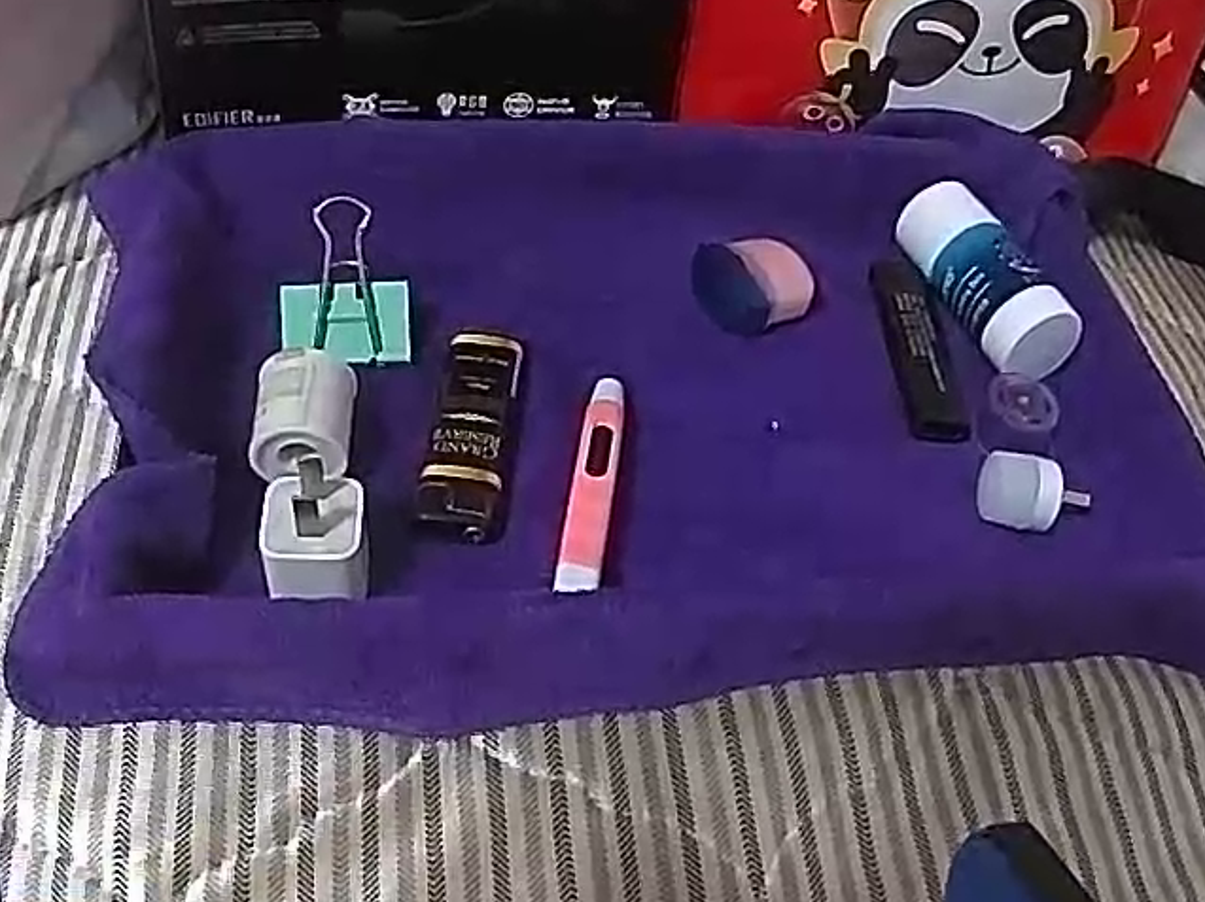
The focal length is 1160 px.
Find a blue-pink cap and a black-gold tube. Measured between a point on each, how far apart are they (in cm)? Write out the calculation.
Blue-pink cap: pixel (753, 284), depth ~ 37.5 cm
Black-gold tube: pixel (470, 430), depth ~ 34.1 cm
Difference across the image ~ 10.8 cm
Depth difference = 37.5 - 34.1 = 3.4 cm
Distance = sqrt(difference across the image**2 + depth difference**2) = sqrt(10.8**2 + 3.4**2) = 11.3 cm
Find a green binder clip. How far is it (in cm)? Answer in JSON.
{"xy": [347, 307], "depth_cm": 36.4}
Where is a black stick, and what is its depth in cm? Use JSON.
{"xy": [920, 345], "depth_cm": 37.1}
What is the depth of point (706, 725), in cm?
29.8
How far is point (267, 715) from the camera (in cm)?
29.3
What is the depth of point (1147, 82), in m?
0.42
